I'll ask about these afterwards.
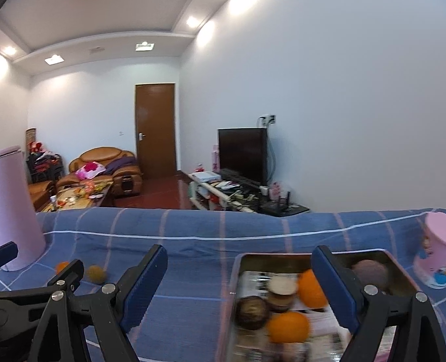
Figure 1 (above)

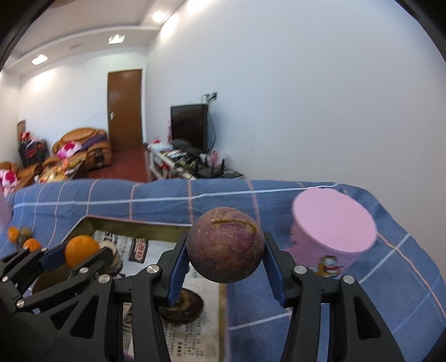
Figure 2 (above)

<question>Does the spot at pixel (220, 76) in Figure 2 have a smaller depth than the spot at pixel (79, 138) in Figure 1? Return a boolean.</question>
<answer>true</answer>
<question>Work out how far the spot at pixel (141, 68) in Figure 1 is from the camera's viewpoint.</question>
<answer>11.9 feet</answer>
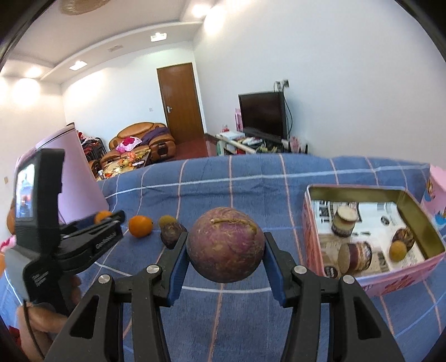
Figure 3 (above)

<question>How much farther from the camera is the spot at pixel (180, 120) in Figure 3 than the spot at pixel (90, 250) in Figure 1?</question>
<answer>11.7 feet</answer>
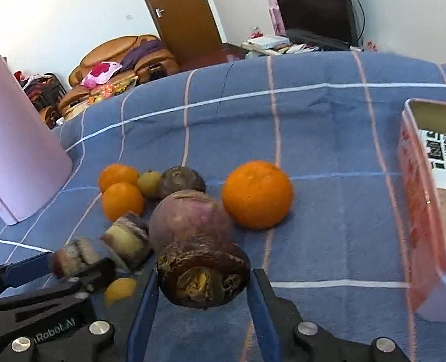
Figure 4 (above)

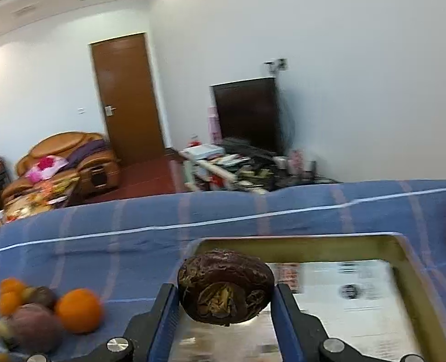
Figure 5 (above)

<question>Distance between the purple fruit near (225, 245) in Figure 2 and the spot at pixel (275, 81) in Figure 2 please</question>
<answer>3.7 feet</answer>
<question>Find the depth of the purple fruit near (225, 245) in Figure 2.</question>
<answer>0.3 feet</answer>
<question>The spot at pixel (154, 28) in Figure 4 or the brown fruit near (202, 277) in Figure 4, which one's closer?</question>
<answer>the brown fruit near (202, 277) in Figure 4</answer>
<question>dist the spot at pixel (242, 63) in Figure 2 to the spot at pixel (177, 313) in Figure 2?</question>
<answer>4.7 feet</answer>
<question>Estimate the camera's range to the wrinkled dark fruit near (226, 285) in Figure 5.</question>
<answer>0.3 feet</answer>
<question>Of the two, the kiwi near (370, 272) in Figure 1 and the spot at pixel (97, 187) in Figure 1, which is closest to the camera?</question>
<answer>the kiwi near (370, 272) in Figure 1</answer>
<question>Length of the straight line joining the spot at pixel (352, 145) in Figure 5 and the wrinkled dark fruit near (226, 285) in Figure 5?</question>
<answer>4.2 feet</answer>
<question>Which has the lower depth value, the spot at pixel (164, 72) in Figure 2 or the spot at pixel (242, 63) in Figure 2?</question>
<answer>the spot at pixel (242, 63) in Figure 2</answer>
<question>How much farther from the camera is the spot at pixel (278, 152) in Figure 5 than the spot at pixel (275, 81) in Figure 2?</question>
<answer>2.2 feet</answer>
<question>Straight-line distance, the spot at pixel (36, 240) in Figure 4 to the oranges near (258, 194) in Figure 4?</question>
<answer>0.8 feet</answer>
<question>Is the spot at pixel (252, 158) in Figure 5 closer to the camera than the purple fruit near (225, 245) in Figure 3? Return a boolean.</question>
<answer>false</answer>
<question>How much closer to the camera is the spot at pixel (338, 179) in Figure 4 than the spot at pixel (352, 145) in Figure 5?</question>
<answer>3.4 feet</answer>
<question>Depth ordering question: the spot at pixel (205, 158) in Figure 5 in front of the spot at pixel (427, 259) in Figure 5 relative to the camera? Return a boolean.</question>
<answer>false</answer>
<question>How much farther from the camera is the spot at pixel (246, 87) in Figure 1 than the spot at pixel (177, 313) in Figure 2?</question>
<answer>5.6 feet</answer>
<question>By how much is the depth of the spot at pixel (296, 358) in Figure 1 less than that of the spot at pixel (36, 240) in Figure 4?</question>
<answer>0.4 feet</answer>
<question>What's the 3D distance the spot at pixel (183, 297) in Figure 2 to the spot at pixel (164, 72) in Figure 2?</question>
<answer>10.1 feet</answer>
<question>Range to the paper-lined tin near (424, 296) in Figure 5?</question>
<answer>0.5 feet</answer>
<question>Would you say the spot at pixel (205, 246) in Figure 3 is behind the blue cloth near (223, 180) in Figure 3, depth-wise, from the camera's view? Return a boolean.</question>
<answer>false</answer>
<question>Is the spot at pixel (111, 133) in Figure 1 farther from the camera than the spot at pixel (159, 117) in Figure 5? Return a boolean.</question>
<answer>false</answer>
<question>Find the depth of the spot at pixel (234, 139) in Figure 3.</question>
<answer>6.3 feet</answer>
